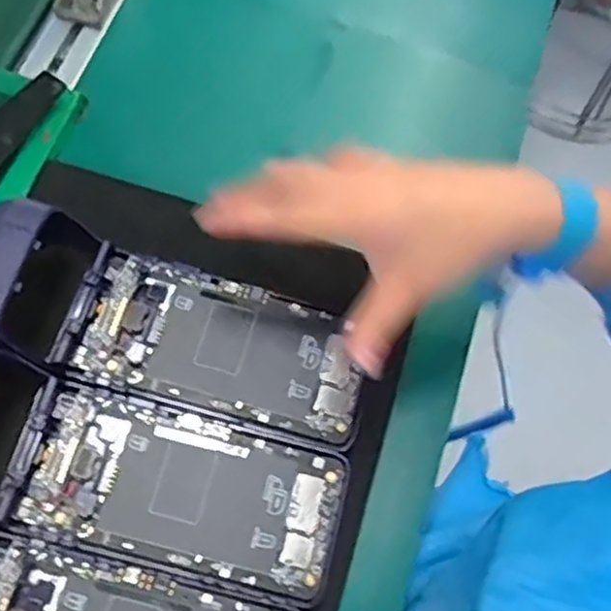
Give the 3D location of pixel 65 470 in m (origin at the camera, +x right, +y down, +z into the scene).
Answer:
(-0.122, 0.084, 0.362)

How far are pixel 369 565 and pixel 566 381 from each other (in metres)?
0.357

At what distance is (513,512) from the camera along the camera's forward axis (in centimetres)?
32.9

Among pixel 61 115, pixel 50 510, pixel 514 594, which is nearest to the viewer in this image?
pixel 514 594

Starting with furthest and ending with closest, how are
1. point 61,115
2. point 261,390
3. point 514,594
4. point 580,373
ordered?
point 580,373
point 61,115
point 261,390
point 514,594

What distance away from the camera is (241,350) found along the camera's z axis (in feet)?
1.312

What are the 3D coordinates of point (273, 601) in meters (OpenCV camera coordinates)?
(-0.016, 0.146, 0.347)

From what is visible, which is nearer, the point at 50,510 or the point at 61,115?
the point at 50,510

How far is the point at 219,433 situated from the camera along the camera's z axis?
379mm

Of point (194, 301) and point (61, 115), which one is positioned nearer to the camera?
point (194, 301)

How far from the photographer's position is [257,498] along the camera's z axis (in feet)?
1.206

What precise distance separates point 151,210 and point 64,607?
23.7 centimetres

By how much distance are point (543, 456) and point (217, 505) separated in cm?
44.5

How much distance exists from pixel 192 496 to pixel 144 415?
0.050m

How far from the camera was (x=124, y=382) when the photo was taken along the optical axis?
38.5 centimetres

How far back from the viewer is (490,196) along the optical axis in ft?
1.137

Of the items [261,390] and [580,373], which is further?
[580,373]

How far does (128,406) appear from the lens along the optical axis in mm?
380

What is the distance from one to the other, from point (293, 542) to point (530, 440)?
41.5cm

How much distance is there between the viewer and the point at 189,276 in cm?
41.4

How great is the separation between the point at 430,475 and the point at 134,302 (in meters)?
0.199

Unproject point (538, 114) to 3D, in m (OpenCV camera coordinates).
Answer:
(0.485, -0.395, 1.534)

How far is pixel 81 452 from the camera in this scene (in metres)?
0.366
